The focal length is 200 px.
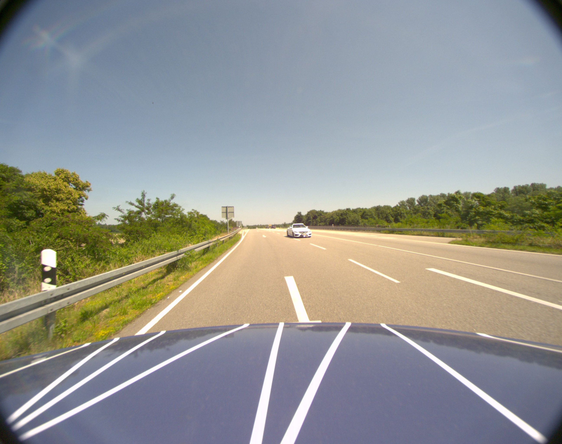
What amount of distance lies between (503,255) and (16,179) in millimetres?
32821

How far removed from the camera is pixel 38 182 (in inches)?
828

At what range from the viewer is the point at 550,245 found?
8142 millimetres

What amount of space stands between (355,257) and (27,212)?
2622 cm

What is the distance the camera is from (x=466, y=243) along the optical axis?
36.3ft

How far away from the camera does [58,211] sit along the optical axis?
20.0m

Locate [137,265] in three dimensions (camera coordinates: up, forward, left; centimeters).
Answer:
(-161, 776, 567)

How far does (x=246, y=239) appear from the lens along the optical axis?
72.5 ft

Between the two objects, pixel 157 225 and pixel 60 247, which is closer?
pixel 60 247

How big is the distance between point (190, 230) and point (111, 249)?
51.4ft

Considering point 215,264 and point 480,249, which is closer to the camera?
point 215,264

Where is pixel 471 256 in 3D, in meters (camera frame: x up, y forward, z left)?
(-1.31, 7.98, -7.65)

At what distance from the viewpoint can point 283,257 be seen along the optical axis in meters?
9.40

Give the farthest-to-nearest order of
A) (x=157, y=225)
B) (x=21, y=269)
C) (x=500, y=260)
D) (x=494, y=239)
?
1. (x=157, y=225)
2. (x=494, y=239)
3. (x=500, y=260)
4. (x=21, y=269)

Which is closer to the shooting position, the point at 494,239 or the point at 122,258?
the point at 122,258

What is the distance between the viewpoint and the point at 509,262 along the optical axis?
6827 millimetres

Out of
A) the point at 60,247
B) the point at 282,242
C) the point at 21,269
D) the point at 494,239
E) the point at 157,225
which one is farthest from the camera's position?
the point at 157,225

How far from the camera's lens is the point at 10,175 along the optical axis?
658 inches

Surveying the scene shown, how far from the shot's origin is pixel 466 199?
2378 centimetres

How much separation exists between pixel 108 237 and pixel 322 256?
8969 mm

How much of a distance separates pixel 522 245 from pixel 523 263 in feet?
12.5

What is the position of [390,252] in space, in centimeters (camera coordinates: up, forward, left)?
(-138, 974, -535)

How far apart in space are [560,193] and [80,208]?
46.8 metres
